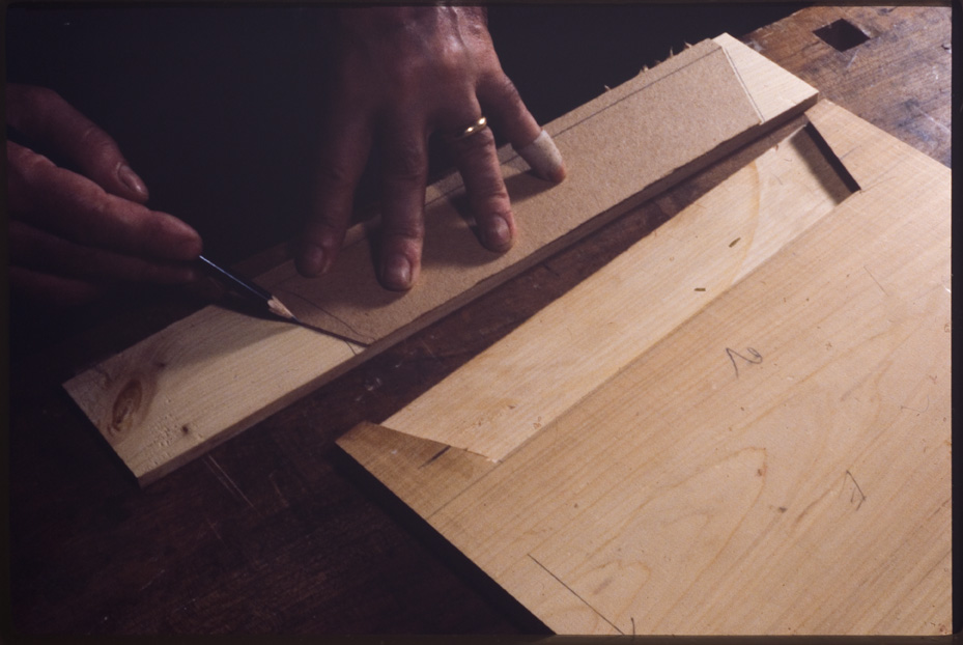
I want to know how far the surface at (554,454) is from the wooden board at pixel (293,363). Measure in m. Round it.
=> They're about 0.12 m apart.
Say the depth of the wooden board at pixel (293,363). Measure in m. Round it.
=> It's roughly 0.41 m from the lens.
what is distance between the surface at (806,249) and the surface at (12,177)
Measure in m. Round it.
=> Close to 0.35 m.
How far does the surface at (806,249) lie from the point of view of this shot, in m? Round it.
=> The depth is 0.42 m.
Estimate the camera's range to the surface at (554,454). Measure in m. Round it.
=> About 0.37 m from the camera.
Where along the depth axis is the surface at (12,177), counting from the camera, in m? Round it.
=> Estimated at 0.39 m.
